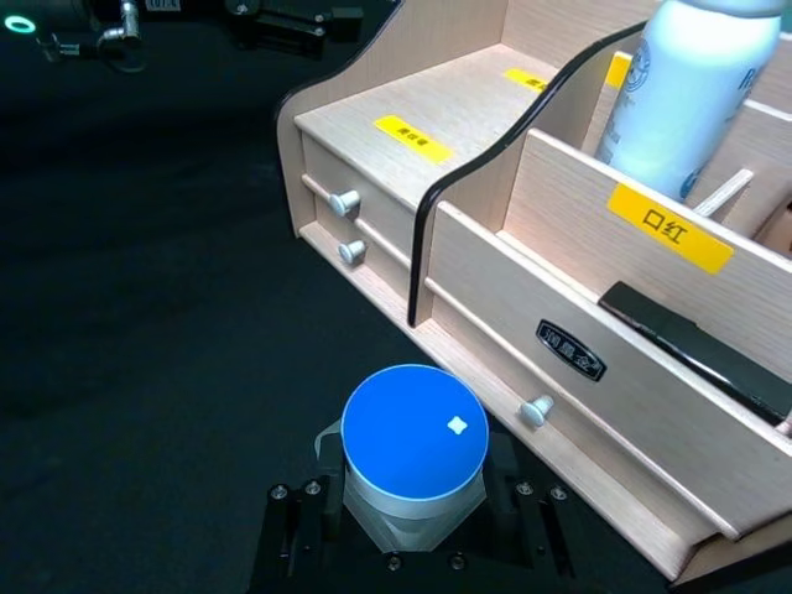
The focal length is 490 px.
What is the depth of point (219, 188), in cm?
35.9
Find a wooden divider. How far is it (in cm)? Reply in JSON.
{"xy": [559, 215], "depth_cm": 23.0}
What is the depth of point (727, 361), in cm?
18.8
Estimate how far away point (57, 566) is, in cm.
19.6
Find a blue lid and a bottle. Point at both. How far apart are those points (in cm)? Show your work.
Blue lid: at (413, 423), depth: about 17.9 cm
Bottle: at (705, 50), depth: about 16.4 cm
Offset in the image plane: about 16.3 cm
Depth offset = 17.9 - 16.4 = 1.5 cm
Total distance = sqrt(offset in the image plane^2 + depth offset^2) = sqrt(16.3^2 + 1.5^2) = 16.4 cm
